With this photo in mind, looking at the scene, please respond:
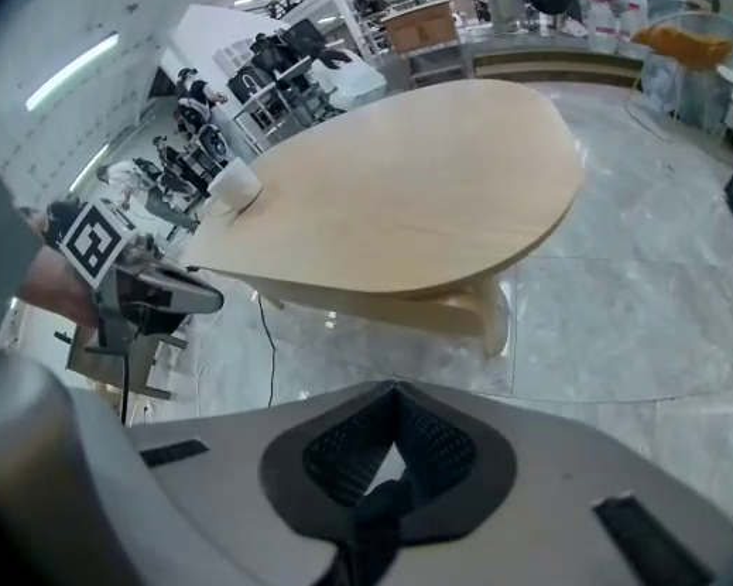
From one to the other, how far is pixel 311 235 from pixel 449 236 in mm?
169

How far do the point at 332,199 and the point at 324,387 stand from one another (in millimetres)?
644

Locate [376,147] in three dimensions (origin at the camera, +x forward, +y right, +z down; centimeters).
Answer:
(28.3, 1.1, -22.5)

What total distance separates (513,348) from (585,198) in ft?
2.14

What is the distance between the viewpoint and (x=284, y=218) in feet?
1.03

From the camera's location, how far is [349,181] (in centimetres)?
27.1

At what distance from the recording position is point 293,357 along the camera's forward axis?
0.84 meters

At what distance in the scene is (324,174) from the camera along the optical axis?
32.1cm

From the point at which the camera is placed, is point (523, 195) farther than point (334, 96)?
No

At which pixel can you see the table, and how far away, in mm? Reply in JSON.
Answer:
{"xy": [407, 201], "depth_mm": 202}

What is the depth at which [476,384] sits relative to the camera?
0.49m

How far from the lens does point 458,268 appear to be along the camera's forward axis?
0.488ft

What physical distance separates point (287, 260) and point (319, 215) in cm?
7.3

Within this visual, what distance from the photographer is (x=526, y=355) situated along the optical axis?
18.06 inches

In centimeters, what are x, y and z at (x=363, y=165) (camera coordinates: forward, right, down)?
(27.3, -0.8, -18.2)

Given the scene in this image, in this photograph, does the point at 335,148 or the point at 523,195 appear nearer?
the point at 523,195

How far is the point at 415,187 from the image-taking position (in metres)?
0.20
